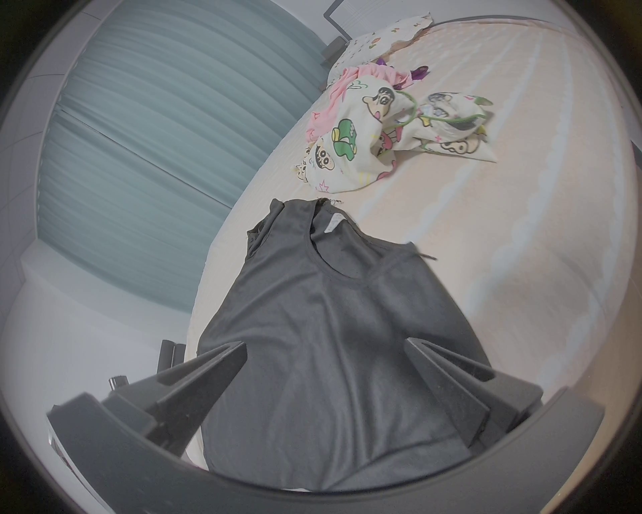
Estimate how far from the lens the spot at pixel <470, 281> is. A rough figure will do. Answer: 4in
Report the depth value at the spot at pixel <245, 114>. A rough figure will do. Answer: 42in
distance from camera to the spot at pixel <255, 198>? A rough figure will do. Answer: 27in
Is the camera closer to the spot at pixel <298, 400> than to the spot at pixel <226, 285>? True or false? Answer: true
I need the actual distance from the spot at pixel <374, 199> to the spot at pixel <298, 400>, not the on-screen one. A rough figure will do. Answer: 10in
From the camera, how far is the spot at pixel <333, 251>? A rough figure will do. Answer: 8in
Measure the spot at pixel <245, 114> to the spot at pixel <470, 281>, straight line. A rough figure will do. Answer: 65in
